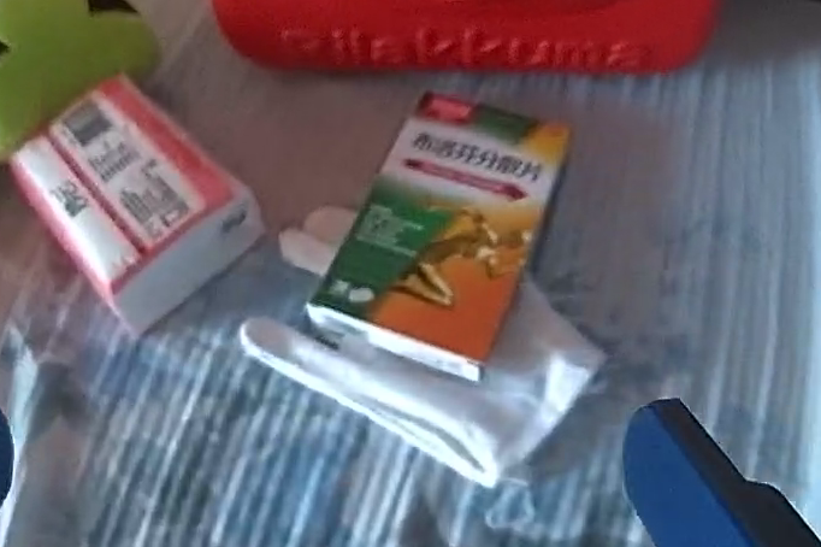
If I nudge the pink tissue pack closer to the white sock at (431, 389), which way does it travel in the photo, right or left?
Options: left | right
right
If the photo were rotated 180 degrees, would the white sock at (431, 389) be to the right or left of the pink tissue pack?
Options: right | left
left
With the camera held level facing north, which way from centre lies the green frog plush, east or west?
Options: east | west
west
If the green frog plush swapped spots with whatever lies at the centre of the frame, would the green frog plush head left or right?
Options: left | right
right
